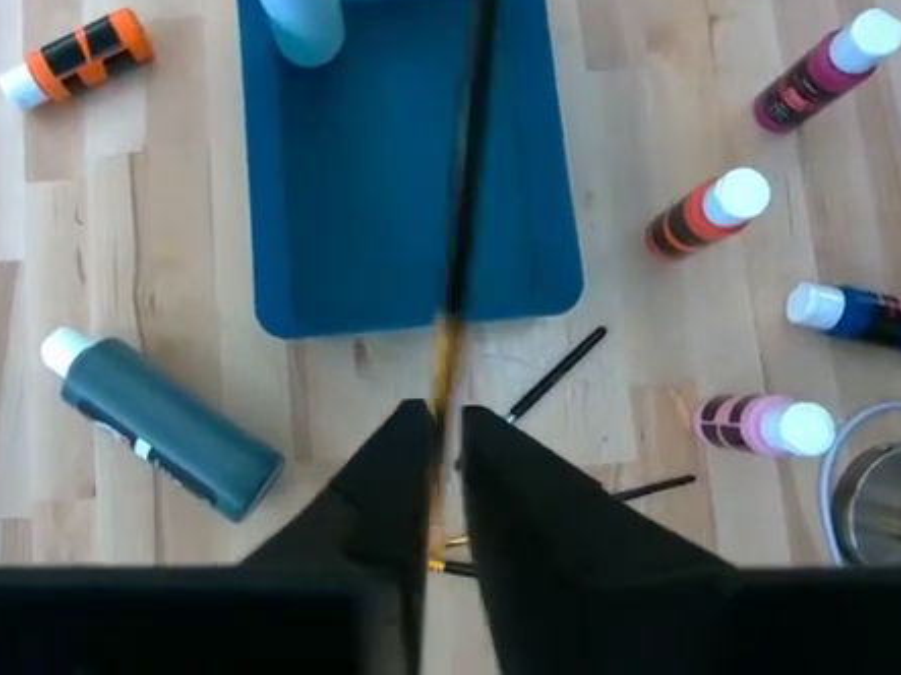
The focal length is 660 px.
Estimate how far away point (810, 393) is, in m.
0.42
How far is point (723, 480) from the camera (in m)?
0.42
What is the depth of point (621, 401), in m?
0.42
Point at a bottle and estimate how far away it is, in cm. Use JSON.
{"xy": [875, 318], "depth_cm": 39.5}
